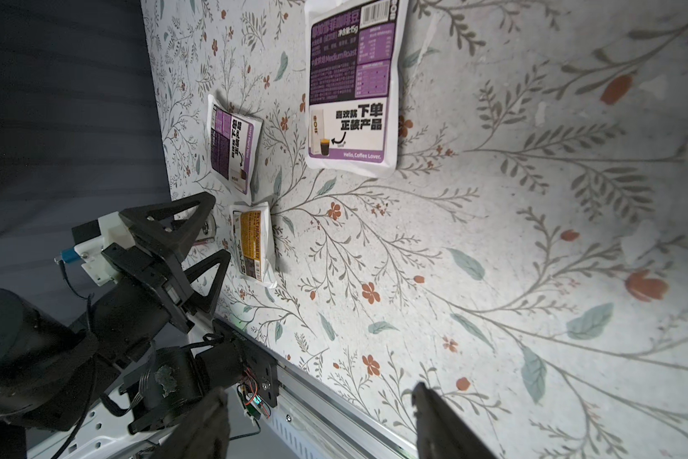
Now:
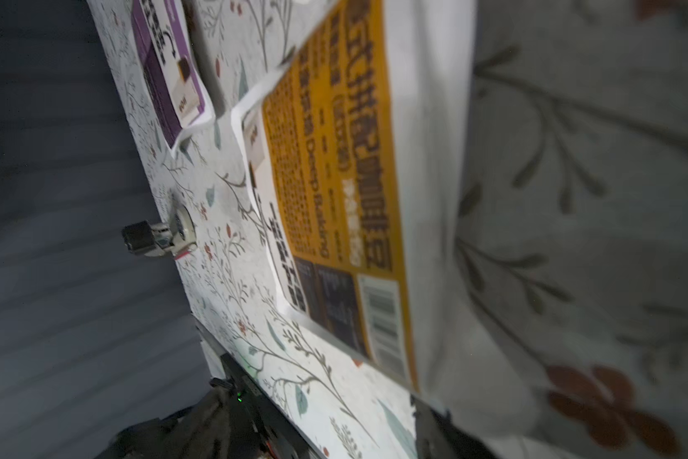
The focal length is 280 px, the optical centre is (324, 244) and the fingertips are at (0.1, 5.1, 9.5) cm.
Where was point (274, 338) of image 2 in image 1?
[267, 296]
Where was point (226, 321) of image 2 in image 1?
[227, 292]
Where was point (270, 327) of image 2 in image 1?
[267, 290]
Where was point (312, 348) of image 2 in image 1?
[291, 296]
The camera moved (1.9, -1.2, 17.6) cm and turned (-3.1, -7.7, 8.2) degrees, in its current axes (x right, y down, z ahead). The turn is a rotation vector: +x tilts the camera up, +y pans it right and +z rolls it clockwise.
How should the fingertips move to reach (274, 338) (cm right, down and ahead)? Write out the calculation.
Match in image 1: (267, 296)
Lens distortion: small
With the camera's turn undone = (267, 296) rotated by (3.1, 7.7, -8.2) degrees = (312, 285)
Shift in y = 285 − 338 = -53 px
Pixels from centre = 285 − 244 = 41 px
Depth = (focal length × move down − pixels from centre × move ahead) ÷ shift = (280 × (-1.2) − 41 × 17.6) ÷ (-53) = (-336 − 721.6) ÷ (-53) = -1057.6 ÷ (-53) = 20.0 cm
Right of the camera ≈ -3.6 cm
Down from the camera ≈ 6.3 cm
From the fingertips = (right, down, depth) − fingertips = (-3.6, 6.3, 20.0) − (0.1, 5.1, 9.5) = (-3.7, 1.2, 10.5) cm
Between the fingers? no
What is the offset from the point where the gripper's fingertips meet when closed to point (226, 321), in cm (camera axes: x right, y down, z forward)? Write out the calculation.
Match in image 1: (227, 292)
Lens distortion: small
With the camera's turn undone = (227, 292) rotated by (3.1, 7.7, -8.2) degrees = (274, 285)
Shift in x = 274 − 226 = 48 px
Pixels from centre = 274 − 324 = -50 px
Depth = (focal length × move right − pixels from centre × move ahead) ÷ shift = (280 × 1.9 − (-50) × 17.6) ÷ 48 = (532 − (-880)) ÷ 48 = 1412 ÷ 48 = 29.4 cm
Right of the camera ≈ -10.3 cm
Down from the camera ≈ 7.6 cm
From the fingertips = (right, down, depth) − fingertips = (-10.3, 7.6, 29.4) − (0.1, 5.1, 9.5) = (-10.4, 2.5, 19.9) cm
Between the fingers? no
